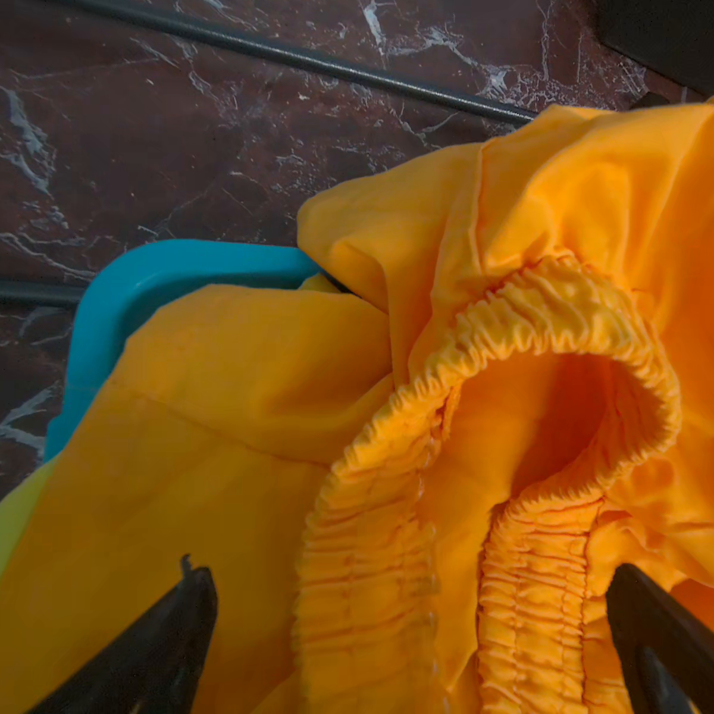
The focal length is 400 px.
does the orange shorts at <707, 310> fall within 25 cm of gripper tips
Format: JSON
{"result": true}

